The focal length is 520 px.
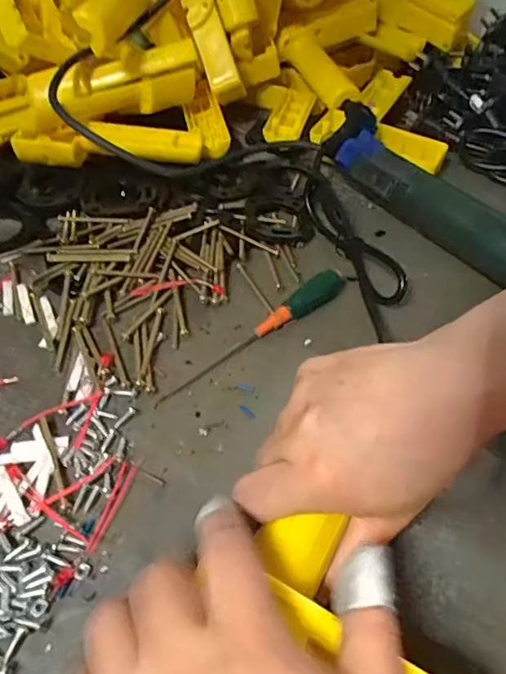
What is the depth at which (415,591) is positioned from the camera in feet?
0.78

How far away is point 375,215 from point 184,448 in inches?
10.15

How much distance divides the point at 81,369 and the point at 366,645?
21.4 centimetres

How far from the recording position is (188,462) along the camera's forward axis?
27.5 centimetres

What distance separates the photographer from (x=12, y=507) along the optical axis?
0.818 ft

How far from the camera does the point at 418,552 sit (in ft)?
0.81

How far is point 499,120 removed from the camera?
1.550 feet

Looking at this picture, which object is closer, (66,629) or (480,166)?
(66,629)

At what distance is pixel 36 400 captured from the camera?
29.9cm

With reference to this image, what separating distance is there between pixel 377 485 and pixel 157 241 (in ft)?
0.79

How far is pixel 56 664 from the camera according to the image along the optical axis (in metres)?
0.21

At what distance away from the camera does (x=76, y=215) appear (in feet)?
1.33

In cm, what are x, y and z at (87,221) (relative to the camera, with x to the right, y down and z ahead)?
(-12.4, -8.7, 39.0)

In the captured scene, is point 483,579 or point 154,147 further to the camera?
point 154,147

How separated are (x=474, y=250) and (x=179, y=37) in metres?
0.32

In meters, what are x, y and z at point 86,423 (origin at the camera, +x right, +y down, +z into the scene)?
(-0.091, 0.048, 0.285)

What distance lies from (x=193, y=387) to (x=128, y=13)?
0.36 m

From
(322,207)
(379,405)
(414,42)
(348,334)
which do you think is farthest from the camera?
(414,42)

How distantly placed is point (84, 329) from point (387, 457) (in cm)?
20.9

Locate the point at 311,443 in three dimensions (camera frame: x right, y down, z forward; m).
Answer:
(0.023, 0.043, 0.208)

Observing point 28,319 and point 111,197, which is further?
point 111,197

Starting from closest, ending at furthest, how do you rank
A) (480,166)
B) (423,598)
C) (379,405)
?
(379,405) → (423,598) → (480,166)

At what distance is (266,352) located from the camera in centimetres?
32.6
